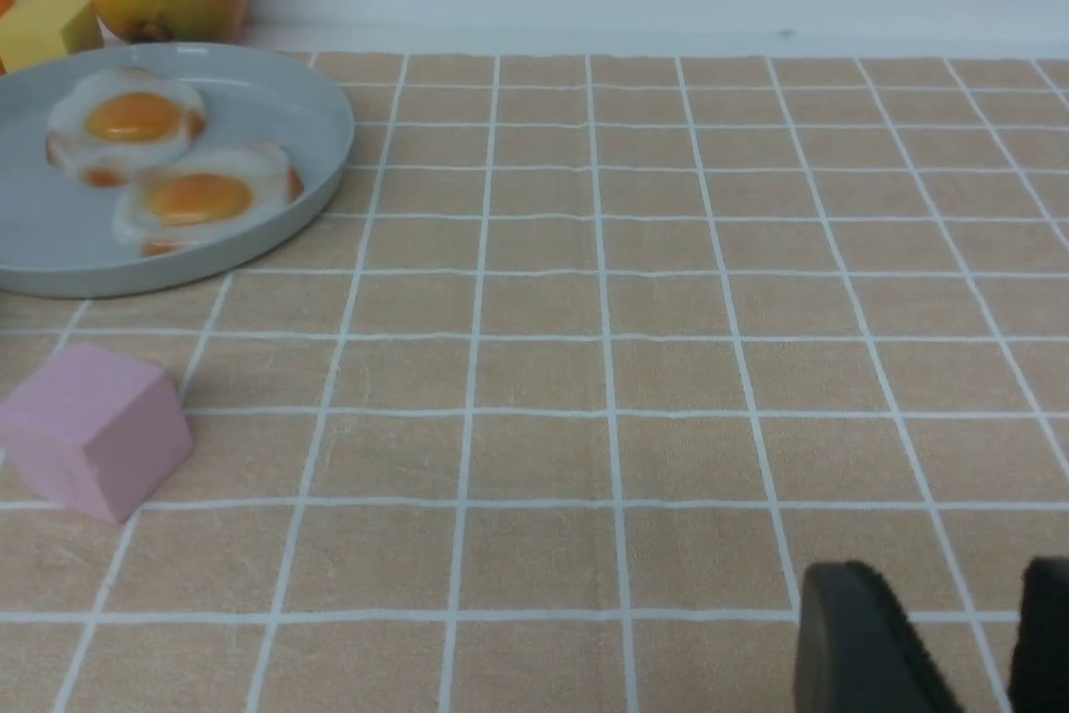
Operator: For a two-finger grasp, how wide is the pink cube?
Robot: 2.1 in.
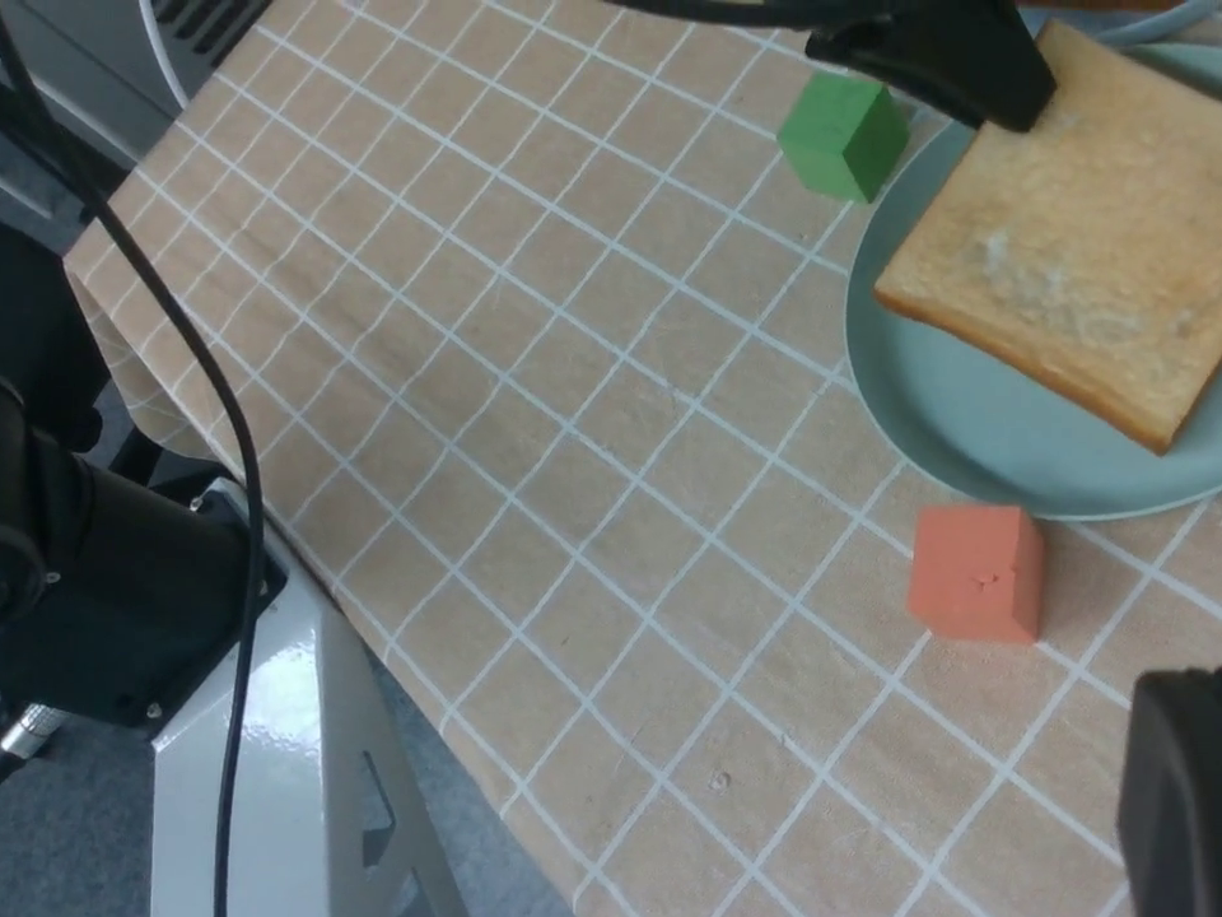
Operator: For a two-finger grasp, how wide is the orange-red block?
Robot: 1.7 in.
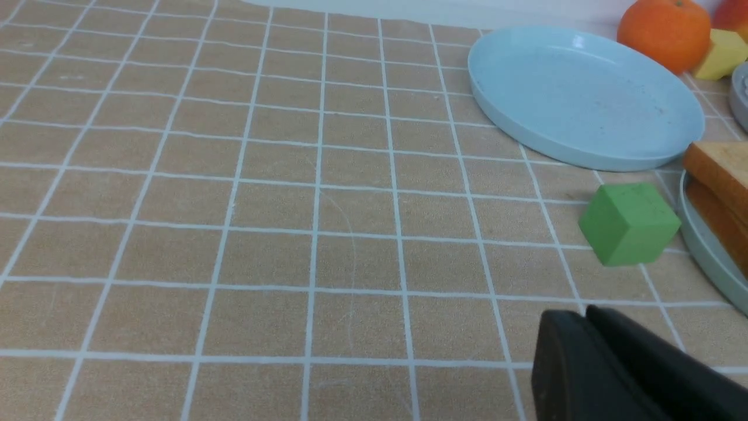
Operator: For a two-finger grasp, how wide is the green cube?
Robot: 1.9 in.
